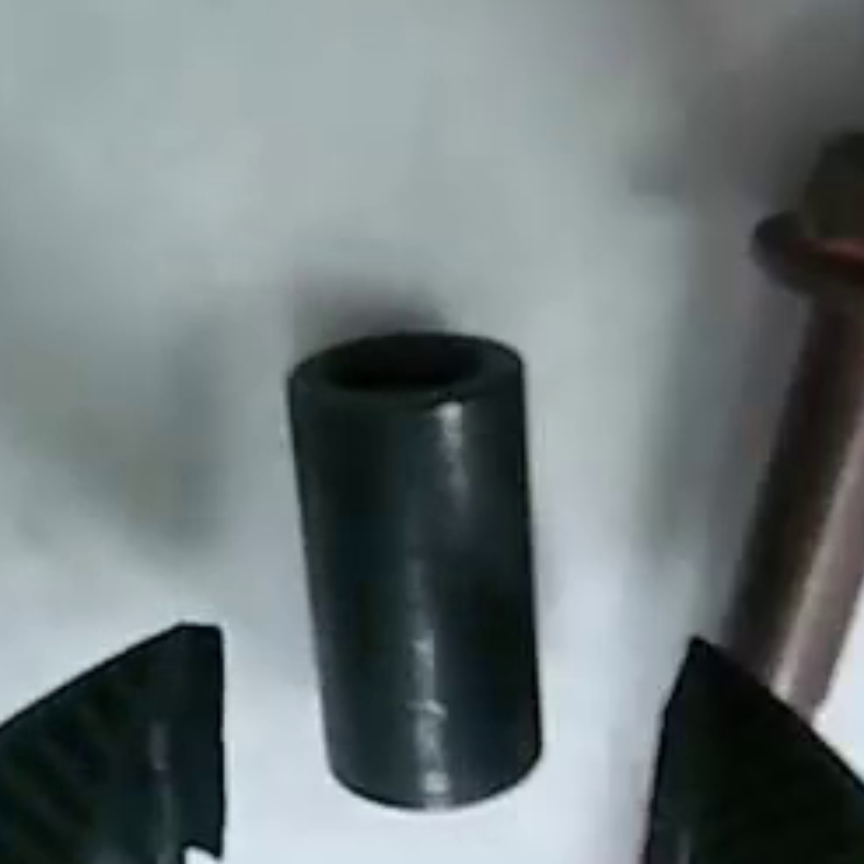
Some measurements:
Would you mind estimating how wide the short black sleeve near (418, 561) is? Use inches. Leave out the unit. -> 0.7
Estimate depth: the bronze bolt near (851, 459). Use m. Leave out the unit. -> 0.123
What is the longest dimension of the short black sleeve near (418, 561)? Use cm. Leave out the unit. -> 3.8
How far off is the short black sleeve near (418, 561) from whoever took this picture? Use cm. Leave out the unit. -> 11.6
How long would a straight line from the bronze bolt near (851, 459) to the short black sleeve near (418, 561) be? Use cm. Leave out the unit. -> 3.6
